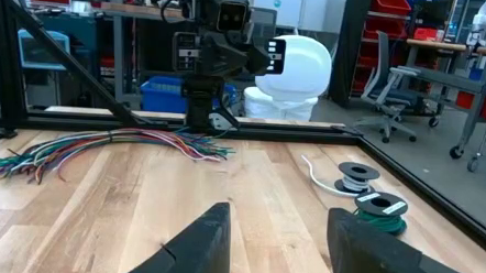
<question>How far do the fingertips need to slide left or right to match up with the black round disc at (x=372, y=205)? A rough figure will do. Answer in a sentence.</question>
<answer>That's 15 cm to the right.</answer>
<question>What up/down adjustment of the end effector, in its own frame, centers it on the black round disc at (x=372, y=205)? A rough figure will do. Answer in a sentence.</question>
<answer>It's 16 cm down in the gripper's frame.</answer>
